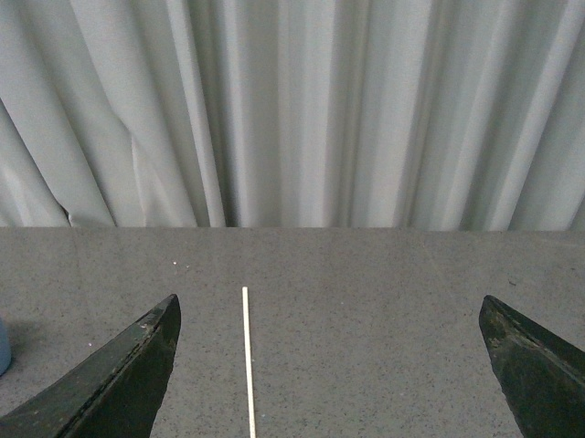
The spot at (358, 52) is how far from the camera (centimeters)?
58.7
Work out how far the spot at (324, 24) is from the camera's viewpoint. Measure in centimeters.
52.3
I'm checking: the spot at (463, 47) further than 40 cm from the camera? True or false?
True
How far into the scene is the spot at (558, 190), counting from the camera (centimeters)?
68.1
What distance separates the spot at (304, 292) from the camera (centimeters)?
53.4
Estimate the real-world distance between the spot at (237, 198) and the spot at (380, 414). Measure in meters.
0.449
